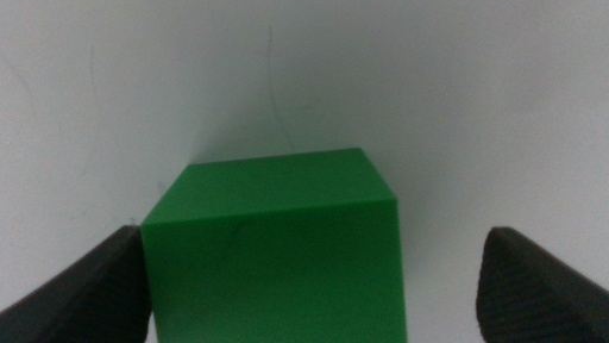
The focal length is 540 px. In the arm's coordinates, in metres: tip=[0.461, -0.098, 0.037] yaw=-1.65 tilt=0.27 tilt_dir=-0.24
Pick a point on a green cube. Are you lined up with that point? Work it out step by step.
Green cube: pixel (275, 244)
Where the gripper would land: (310, 276)
Error right in the image ≈ -0.009 m
Error up in the image ≈ 0.011 m
Image right, in the arm's axes = (cos(yaw), sin(yaw)) = (cos(-1.65), sin(-1.65)) = (-0.079, -0.997)
Image up, in the arm's axes = (-sin(yaw), cos(yaw)) = (0.997, -0.079)
Move = error right * image right + error up * image up = -0.009 * (-0.079, -0.997) + 0.011 * (0.997, -0.079) = (0.012, 0.008) m
New position = tip + move = (0.461, -0.098) + (0.012, 0.008) = (0.473, -0.090) m
Length of the move = sqrt(0.012^2 + 0.008^2) = 0.014 m
Lined up (within 0.02 m)? 0.014 < 0.02, so yes
